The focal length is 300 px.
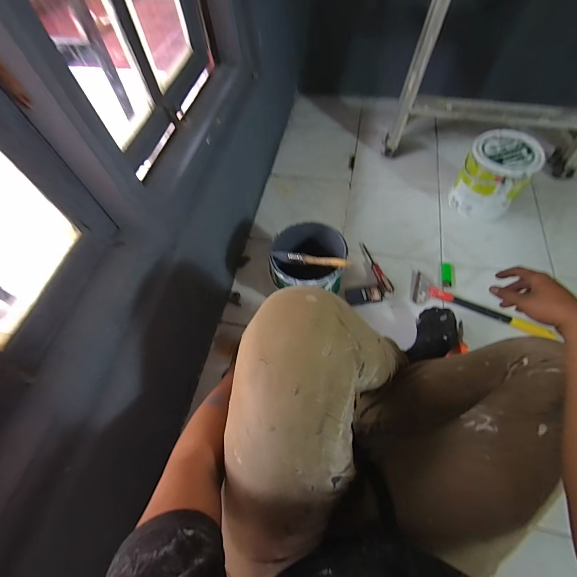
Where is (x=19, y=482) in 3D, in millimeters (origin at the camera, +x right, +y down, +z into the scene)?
(-356, 256, 397)

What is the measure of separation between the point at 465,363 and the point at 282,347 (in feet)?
1.21

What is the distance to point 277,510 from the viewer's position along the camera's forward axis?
1.188ft

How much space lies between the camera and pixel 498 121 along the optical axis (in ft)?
3.26

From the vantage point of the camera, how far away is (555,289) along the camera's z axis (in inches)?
18.59

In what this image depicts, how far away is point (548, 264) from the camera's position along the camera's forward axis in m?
0.90

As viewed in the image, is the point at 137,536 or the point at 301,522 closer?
the point at 137,536

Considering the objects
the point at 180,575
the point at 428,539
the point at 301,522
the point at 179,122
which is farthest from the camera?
the point at 179,122

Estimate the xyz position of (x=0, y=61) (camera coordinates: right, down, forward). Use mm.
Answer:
(-321, -253, 336)

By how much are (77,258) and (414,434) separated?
2.152 ft

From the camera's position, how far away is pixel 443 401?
1.680 feet

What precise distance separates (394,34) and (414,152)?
44.2 centimetres

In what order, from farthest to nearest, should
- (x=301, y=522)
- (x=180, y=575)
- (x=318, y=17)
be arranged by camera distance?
1. (x=318, y=17)
2. (x=301, y=522)
3. (x=180, y=575)

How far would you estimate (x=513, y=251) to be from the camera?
2.946 ft

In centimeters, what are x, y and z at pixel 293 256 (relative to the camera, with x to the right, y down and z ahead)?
(1.2, -7.3, 68.6)

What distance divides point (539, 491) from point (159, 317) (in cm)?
66.3

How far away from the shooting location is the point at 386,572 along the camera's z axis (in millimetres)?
295

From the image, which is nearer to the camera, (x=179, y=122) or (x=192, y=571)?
(x=192, y=571)

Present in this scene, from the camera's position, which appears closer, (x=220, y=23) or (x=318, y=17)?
(x=220, y=23)

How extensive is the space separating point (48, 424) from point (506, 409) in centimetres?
67.1

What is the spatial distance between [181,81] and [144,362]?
3.091ft

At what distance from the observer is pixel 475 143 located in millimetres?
887

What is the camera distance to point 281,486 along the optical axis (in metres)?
0.35
